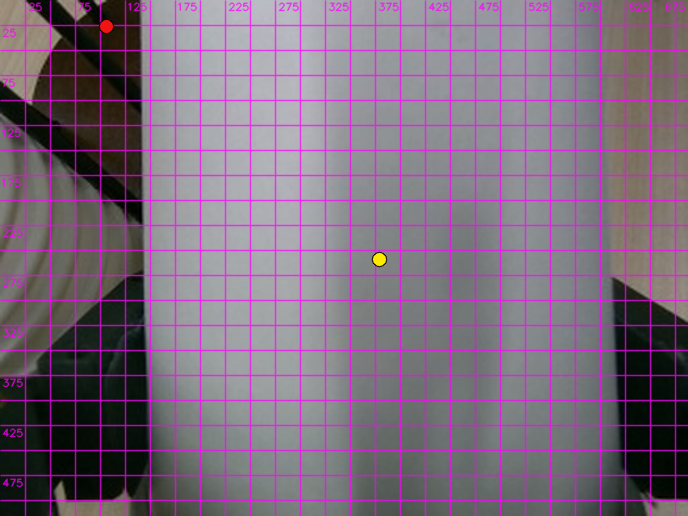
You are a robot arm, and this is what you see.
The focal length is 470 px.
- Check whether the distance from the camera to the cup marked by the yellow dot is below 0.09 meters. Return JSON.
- {"answer": true}
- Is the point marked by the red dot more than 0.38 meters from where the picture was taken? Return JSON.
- {"answer": false}
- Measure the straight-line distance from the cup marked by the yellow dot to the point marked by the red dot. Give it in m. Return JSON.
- {"answer_m": 0.237}
